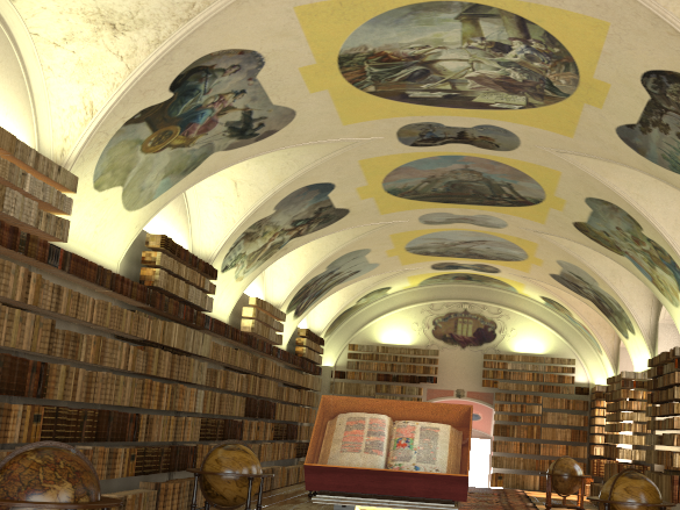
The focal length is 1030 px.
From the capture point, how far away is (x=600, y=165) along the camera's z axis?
19660 millimetres

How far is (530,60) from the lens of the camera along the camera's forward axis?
15470 millimetres

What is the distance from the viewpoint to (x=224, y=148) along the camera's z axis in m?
18.0

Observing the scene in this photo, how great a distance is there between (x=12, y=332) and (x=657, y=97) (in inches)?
370

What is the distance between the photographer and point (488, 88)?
17111 mm

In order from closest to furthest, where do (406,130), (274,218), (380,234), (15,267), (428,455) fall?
(428,455), (15,267), (406,130), (274,218), (380,234)

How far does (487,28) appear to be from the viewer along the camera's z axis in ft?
47.9

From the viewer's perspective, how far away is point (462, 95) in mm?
17662

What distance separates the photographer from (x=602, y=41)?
13.9 metres

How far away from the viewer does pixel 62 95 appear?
14377 mm

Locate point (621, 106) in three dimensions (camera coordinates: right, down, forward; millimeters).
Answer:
(4439, -2352, 15914)

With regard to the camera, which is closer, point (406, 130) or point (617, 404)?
point (406, 130)

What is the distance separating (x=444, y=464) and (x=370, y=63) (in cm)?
954

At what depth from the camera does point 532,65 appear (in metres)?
15.6

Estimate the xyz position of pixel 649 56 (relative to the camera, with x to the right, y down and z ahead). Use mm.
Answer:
(4211, -2714, 13690)

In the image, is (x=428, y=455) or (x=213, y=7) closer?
(x=428, y=455)

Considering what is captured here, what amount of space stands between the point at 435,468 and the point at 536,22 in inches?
320

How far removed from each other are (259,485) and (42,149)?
5.72 metres

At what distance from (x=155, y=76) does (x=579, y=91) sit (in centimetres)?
654

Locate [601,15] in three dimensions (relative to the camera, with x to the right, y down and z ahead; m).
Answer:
(3.41, -3.13, 13.15)

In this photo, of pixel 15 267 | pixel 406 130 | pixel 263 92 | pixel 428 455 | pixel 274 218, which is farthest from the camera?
pixel 274 218

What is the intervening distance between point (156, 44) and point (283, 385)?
21.0m

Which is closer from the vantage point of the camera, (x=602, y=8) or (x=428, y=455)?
(x=428, y=455)
